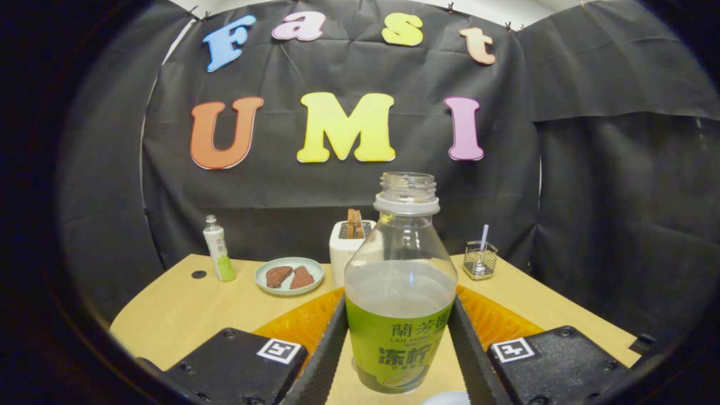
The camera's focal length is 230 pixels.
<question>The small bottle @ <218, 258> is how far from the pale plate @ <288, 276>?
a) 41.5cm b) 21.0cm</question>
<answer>b</answer>
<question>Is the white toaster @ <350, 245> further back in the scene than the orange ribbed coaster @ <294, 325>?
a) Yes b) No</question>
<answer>a</answer>
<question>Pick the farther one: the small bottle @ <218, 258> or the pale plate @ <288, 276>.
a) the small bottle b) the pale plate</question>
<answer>b</answer>
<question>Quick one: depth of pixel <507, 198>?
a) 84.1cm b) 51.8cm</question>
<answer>a</answer>
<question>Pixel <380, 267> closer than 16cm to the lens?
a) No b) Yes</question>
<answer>b</answer>
